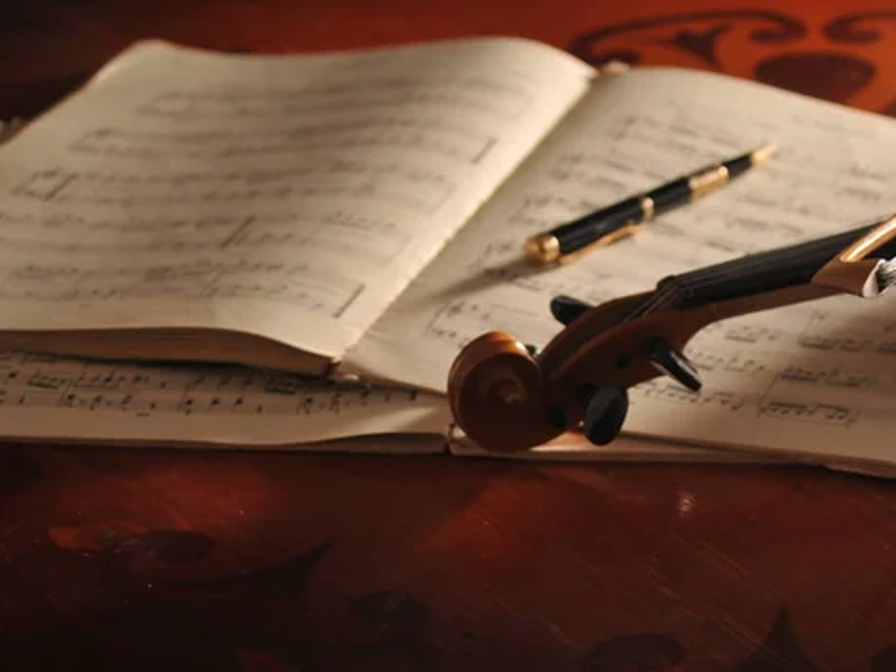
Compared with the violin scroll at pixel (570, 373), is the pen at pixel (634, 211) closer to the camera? Nope
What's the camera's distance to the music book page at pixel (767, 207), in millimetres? 1065
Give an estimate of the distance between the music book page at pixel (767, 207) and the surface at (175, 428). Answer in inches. 11.4
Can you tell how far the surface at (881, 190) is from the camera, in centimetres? 107.5
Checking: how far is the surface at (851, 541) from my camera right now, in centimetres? 86.2
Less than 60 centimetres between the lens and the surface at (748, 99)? Nope
